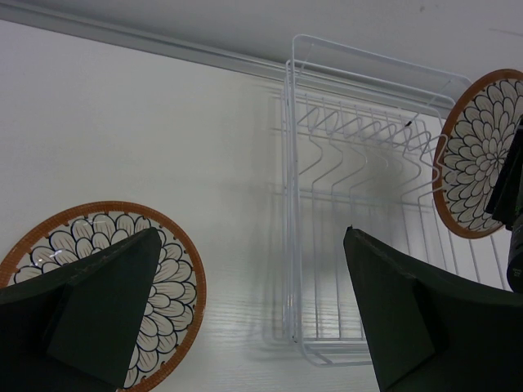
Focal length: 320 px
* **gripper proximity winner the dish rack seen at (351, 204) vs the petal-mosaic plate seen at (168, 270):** The petal-mosaic plate
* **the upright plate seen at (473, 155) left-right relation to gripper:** Right
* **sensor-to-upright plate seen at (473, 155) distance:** 39.4 centimetres
